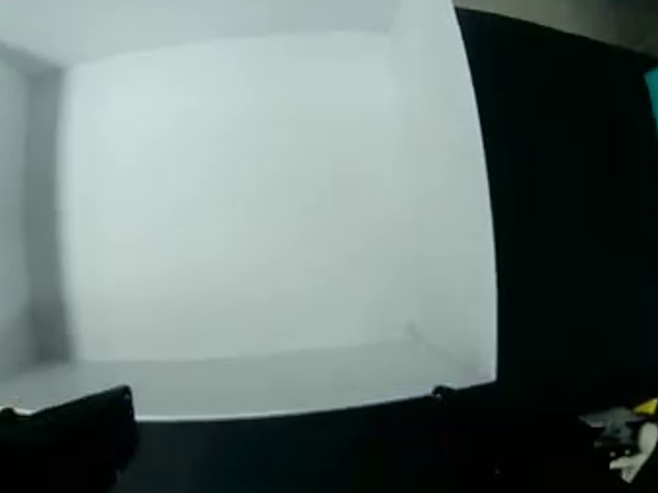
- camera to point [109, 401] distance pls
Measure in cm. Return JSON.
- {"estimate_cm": 8.2}
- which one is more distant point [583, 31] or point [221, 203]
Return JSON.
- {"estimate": "point [583, 31]"}
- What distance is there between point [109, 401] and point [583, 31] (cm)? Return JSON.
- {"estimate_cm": 187.7}
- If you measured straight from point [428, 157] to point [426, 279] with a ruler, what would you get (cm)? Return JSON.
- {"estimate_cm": 9.5}
